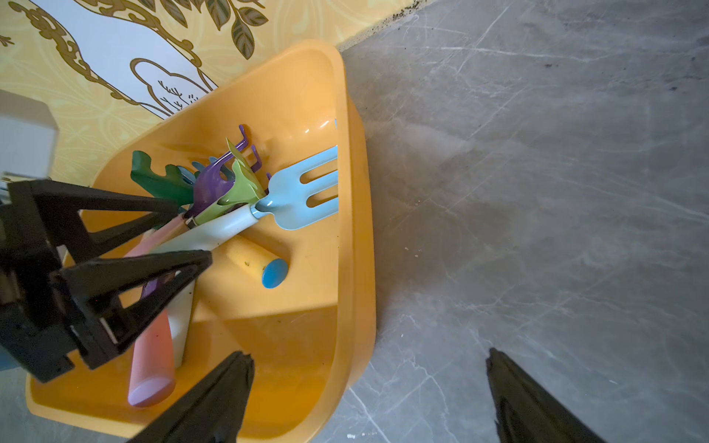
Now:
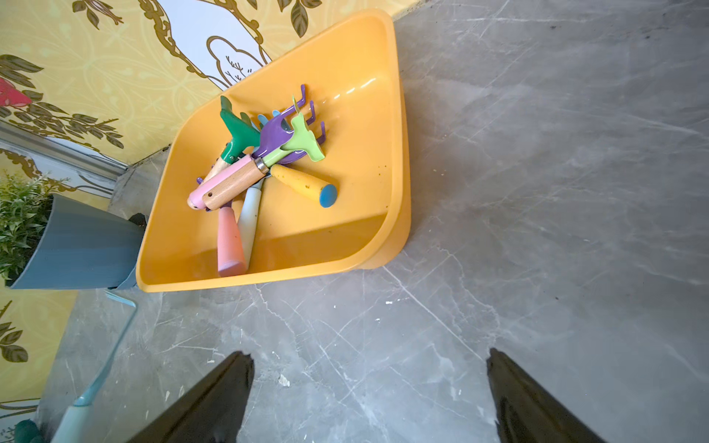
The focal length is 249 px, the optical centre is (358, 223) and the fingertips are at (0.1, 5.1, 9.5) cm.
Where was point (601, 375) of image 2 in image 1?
out of view
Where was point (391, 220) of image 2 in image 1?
[338, 375]
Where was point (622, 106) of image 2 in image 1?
[647, 184]
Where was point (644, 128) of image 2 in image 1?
[681, 219]
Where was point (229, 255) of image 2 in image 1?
[146, 371]
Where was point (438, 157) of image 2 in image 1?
[411, 230]
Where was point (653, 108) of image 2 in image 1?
[689, 191]
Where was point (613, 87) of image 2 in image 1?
[632, 154]
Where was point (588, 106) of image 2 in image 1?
[601, 179]
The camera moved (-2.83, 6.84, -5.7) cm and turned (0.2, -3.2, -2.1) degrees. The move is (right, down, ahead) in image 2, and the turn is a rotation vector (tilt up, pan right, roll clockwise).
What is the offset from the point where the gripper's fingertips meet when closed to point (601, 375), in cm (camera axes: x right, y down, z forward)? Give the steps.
In image 1: out of view, so can't triangulate
Estimated depth ≈ 15.2 cm
Right of the camera ≈ 14.9 cm
Down from the camera ≈ 8.7 cm
From the fingertips = (right, down, depth) − fingertips = (14.9, 8.7, 15.2) − (0.1, 5.1, 9.5) = (14.8, 3.6, 5.7) cm
Would closing now pinch that exact spot? no
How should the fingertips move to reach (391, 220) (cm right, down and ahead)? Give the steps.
In image 1: (338, 375)
Lens distortion: small
Without the rotation = (338, 375) rotated by (-0.2, 3.2, 2.1) degrees = (346, 375)
Parallax in y = 375 − 220 = 155 px
Pixels from centre = 375 − 223 = 152 px
Depth = (focal length × move down − pixels from centre × move ahead) / parallax = (249 × 6.84 − 152 × (-5.7)) / 155 = (1703.16 − (-866.4)) / 155 = 2569.56 / 155 = 16.6 cm
Right of the camera = (x − centre x) × depth / focal length = (391 − 358) × 16.6 / 249 = 2.2 cm
Down from the camera = (y − centre y) × depth / focal length = (220 − 223) × 16.6 / 249 = -0.2 cm
From the fingertips = (right, down, depth) − fingertips = (2.2, -0.2, 16.6) − (0.1, 5.1, 9.5) = (2.1, -5.3, 7.1) cm
Would closing now pinch that exact spot? no
